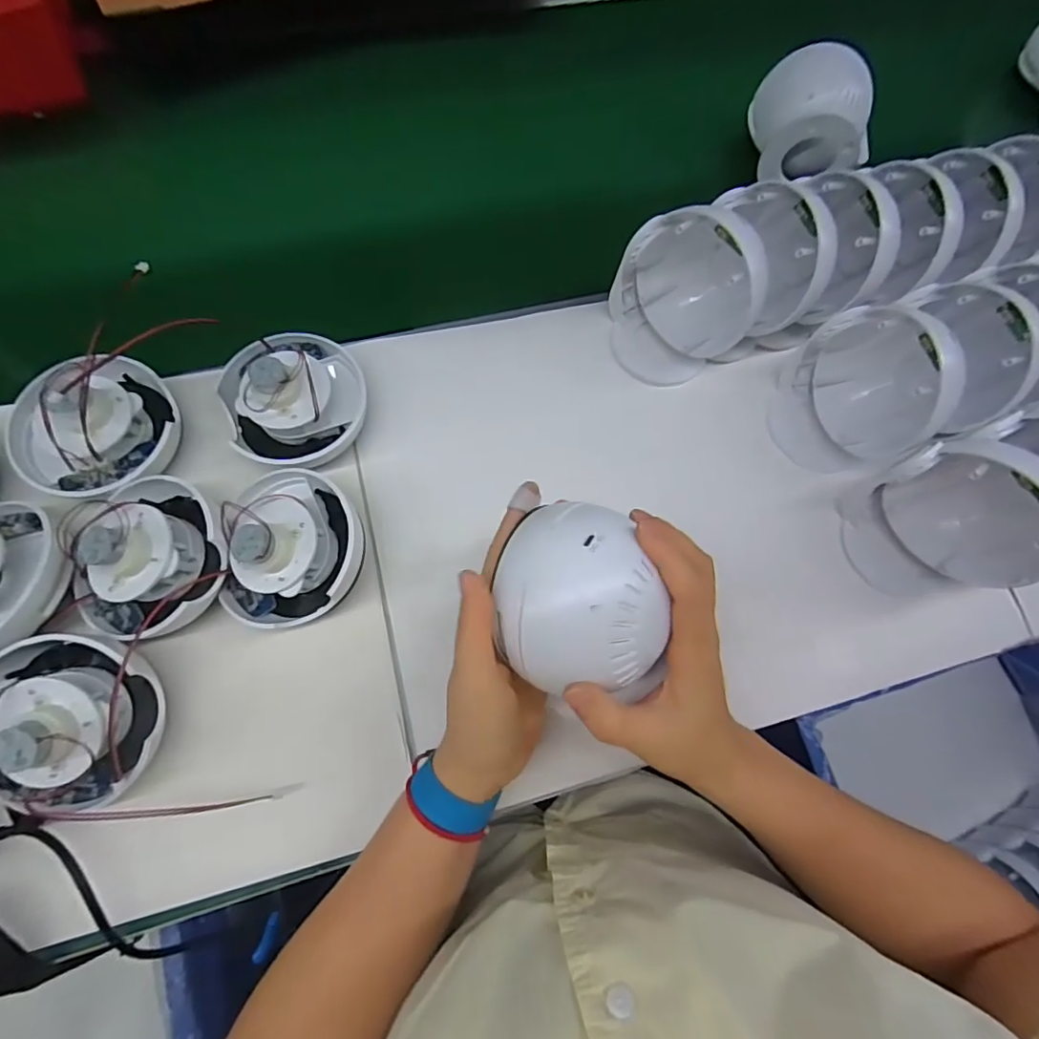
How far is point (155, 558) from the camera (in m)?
0.330
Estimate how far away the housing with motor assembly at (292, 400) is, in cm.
40.7
